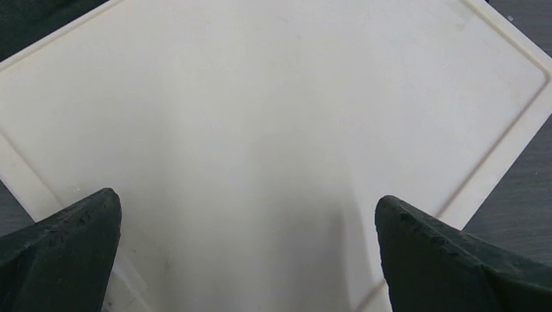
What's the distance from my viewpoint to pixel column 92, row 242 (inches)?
4.7
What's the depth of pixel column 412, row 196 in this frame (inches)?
7.0
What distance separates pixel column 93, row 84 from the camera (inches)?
6.8
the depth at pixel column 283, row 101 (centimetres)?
18.4
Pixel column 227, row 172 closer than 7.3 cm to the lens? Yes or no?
No
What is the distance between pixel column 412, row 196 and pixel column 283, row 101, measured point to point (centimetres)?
6.6
